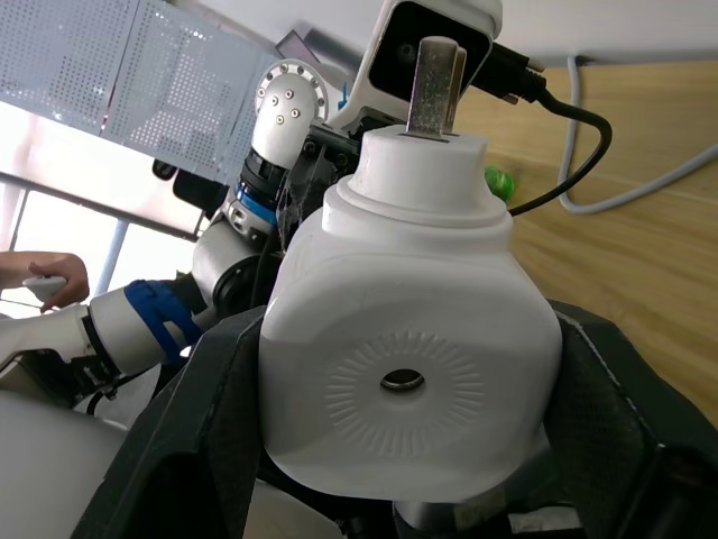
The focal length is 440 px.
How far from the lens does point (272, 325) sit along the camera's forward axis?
76mm

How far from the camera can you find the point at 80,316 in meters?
0.302

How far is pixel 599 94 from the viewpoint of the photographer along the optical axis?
1.298 feet

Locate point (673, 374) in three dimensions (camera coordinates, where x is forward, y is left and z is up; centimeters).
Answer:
(28.8, -21.0, -6.9)

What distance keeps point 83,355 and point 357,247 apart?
29.0 centimetres

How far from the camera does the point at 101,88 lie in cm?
107.5

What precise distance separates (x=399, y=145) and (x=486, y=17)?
0.126 metres

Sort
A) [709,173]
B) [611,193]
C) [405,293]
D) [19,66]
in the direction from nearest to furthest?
[405,293] → [709,173] → [611,193] → [19,66]

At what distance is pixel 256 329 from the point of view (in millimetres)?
86

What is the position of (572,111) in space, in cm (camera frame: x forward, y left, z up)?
(20.7, -10.3, 7.6)

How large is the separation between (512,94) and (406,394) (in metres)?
0.158

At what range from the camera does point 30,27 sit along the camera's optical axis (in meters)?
0.986

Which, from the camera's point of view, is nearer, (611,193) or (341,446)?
(341,446)

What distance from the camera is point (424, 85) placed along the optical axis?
3.16 inches

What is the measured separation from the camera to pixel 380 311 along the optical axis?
7.4cm

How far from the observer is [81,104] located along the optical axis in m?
1.074

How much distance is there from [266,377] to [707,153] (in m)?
0.355

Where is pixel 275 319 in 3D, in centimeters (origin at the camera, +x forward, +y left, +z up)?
(7.5, 1.4, -0.8)

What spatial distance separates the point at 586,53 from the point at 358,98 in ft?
1.137

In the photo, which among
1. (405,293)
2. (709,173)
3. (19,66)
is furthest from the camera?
(19,66)

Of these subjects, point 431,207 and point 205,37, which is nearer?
point 431,207

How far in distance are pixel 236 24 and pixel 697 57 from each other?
3.546ft

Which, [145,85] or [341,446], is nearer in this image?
[341,446]
